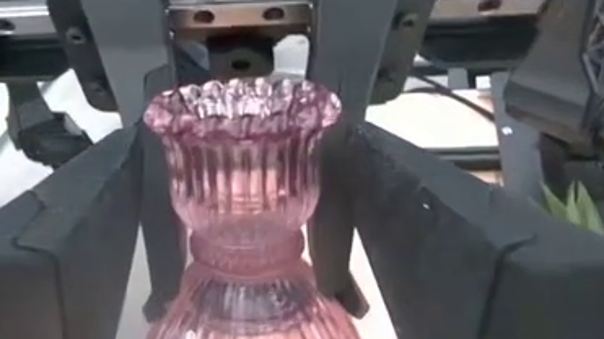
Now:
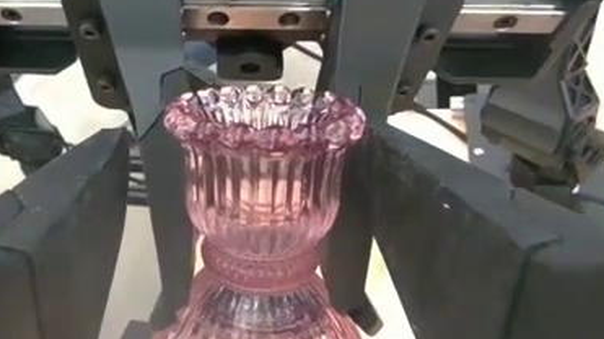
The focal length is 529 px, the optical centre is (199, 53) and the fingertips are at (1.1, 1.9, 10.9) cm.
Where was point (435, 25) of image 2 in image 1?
[413, 11]
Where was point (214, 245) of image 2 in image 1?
[198, 236]
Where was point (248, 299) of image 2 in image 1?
[234, 288]
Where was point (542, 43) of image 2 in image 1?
[528, 23]
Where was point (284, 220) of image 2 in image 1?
[262, 209]
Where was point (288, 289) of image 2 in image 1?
[274, 276]
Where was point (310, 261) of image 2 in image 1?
[292, 248]
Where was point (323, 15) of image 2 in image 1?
[306, 8]
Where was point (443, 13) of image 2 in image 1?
[420, 0]
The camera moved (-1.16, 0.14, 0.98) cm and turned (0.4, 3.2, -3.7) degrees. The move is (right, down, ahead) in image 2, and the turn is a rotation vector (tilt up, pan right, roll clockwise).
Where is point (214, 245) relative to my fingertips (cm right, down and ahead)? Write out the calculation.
Same point in image 1: (198, 236)
Lens distortion: small
With the camera's turn undone = (198, 236) rotated by (-0.4, -3.2, 3.7) degrees = (156, 239)
Shift in x = 156 - 214 = -58 px
Pixels from centre = 156 - 199 = -43 px
Depth = (focal length * move right - pixels from centre * move ahead) / shift = (529 * (-1.16) - (-43) * 0.98) / (-58) = (-613.64 - (-42.14)) / (-58) = -571.5 / (-58) = 9.9 cm
Right of the camera = (x - centre x) * depth / focal length = (214 - 199) * 9.9 / 529 = 0.3 cm
Down from the camera = (y - centre y) * depth / focal length = (245 - 53) * 9.9 / 529 = 3.6 cm
Offset = (right, down, depth) - fingertips = (0.3, 3.6, 9.9) - (1.1, 1.9, 10.9) = (-0.8, 1.7, -1.0) cm
Would the fingertips close on that exact spot? maybe
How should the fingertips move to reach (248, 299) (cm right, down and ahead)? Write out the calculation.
Same point in image 1: (234, 288)
Lens distortion: small
With the camera's turn undone = (234, 288) rotated by (-0.4, -3.2, 3.7) degrees = (189, 293)
Shift in x = 189 - 248 = -59 px
Pixels from centre = 189 - 199 = -10 px
Depth = (focal length * move right - pixels from centre * move ahead) / shift = (529 * (-1.16) - (-10) * 0.98) / (-59) = (-613.64 - (-9.8)) / (-59) = -603.84 / (-59) = 10.2 cm
Right of the camera = (x - centre x) * depth / focal length = (248 - 199) * 10.2 / 529 = 0.9 cm
Down from the camera = (y - centre y) * depth / focal length = (299 - 53) * 10.2 / 529 = 4.7 cm
Offset = (right, down, depth) - fingertips = (0.9, 4.7, 10.2) - (1.1, 1.9, 10.9) = (-0.2, 2.8, -0.7) cm
Would the fingertips close on that exact spot? no
